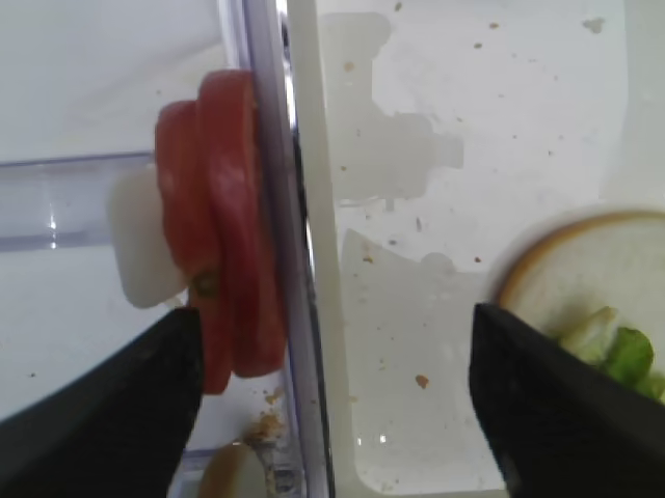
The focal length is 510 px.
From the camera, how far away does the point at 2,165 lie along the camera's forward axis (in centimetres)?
19.0

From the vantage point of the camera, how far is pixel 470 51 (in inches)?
6.89

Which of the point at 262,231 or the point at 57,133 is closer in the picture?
the point at 262,231

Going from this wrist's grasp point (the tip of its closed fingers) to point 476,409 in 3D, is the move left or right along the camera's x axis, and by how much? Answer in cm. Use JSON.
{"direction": "right", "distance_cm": 3.1}

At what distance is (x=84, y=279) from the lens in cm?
20.6

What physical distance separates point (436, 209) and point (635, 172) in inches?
2.86

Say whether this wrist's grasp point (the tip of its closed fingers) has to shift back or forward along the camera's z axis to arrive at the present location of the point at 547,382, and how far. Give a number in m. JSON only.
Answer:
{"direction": "back", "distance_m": 0.038}

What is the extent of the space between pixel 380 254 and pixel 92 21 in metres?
0.13

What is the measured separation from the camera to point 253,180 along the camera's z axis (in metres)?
0.13

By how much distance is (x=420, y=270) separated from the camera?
202 mm

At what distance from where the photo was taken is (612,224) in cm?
18.5

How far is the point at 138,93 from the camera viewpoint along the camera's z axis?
0.18 metres

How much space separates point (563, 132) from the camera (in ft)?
0.60

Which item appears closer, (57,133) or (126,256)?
(126,256)

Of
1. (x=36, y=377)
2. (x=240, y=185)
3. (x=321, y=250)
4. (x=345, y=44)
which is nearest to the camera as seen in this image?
(x=240, y=185)

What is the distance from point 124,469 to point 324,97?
0.440 feet

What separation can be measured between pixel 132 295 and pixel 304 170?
0.08m

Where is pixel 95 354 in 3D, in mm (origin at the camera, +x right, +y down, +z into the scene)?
(-101, 55, 217)

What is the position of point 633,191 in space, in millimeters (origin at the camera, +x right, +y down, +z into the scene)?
(111, -13, 191)

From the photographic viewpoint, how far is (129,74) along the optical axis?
17.9 cm

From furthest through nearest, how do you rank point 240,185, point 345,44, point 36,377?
point 36,377
point 345,44
point 240,185

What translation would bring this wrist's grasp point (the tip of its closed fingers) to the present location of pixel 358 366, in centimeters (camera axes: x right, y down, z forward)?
(1.0, 3.2, 9.6)

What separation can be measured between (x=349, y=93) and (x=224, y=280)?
8.0 centimetres

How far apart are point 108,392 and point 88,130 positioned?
133mm

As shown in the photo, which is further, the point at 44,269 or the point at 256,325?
the point at 44,269

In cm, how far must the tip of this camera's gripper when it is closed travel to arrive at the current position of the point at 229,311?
4.1

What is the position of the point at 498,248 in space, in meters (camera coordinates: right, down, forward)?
(0.064, 0.009, 0.198)
